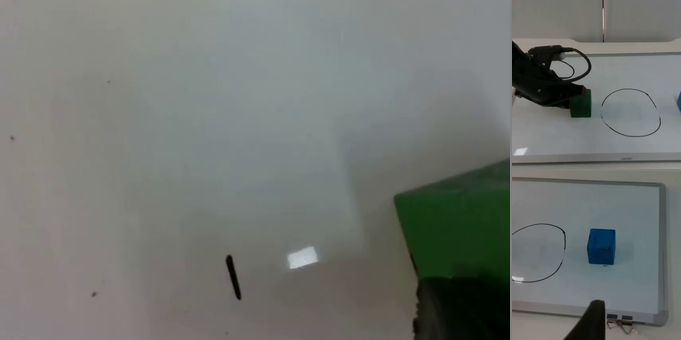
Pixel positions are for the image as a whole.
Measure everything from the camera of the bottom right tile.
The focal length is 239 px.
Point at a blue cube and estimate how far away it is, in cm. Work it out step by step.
Position in the image: (601, 246)
Edges: (600, 264), (602, 229)
Apparent size = sqrt((602 - 600)^2 + (264 - 229)^2) = 35 px
Actual size: about 7.0 cm
Distance from the camera = focal length * actual size / apparent size = 239 * 7.0 / 35 = 47.8 cm
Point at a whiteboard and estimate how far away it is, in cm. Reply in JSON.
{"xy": [647, 229], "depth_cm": 53.8}
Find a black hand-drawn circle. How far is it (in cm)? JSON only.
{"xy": [530, 252], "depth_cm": 50.6}
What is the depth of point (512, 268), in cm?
48.2
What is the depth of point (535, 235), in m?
0.54
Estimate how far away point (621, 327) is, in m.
0.40
